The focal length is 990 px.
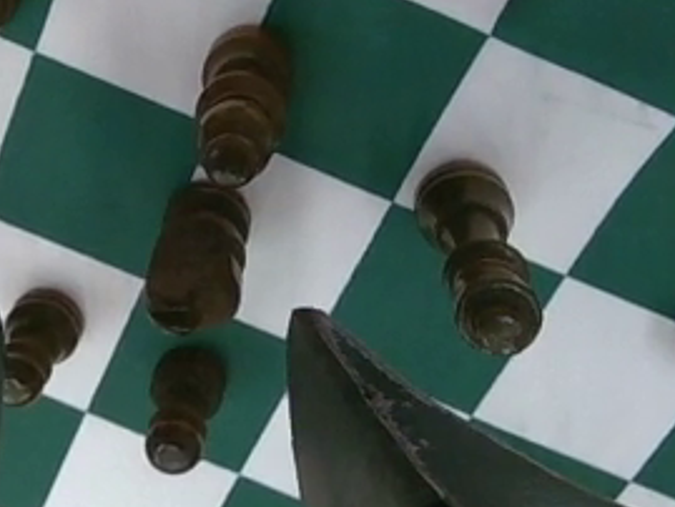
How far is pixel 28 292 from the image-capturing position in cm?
20.2

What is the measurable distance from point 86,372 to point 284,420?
4.4 centimetres

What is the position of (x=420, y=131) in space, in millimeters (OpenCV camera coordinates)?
(15, -23, 186)

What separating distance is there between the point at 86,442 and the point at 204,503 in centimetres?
3.1

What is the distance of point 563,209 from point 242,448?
0.086m

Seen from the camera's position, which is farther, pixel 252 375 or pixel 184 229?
pixel 252 375

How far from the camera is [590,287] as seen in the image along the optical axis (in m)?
0.202

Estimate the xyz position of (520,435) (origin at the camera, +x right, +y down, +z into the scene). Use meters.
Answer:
(0.037, 0.038, 0.218)

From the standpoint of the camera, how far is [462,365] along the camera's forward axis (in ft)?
0.691

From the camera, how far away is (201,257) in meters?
0.167

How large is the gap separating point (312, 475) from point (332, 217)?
2.99 inches

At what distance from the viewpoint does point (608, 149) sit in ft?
0.617

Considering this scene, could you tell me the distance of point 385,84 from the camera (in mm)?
182

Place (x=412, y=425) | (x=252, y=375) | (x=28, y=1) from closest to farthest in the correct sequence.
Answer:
(x=412, y=425) < (x=28, y=1) < (x=252, y=375)

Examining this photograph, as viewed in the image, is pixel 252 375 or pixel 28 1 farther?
pixel 252 375

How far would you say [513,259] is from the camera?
0.529 ft

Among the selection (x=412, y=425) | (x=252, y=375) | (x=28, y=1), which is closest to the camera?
(x=412, y=425)

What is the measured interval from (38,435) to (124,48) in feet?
0.309

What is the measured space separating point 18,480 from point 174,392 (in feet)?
0.183

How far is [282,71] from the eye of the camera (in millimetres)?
173

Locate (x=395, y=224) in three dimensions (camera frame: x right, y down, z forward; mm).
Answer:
(11, -6, 196)

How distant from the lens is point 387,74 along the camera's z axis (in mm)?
181
